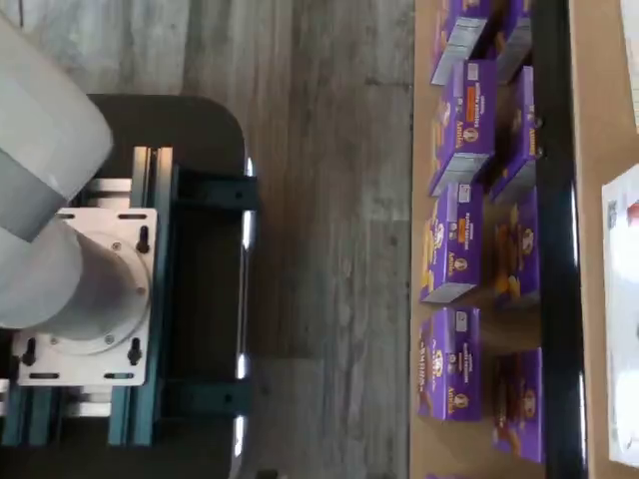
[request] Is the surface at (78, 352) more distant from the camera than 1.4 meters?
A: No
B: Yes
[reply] A
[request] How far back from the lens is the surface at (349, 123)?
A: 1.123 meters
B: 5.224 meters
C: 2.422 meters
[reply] A
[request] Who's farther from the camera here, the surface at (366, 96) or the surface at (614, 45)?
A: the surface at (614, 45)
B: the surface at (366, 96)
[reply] B
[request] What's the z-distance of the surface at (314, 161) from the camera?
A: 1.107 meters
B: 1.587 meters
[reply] A
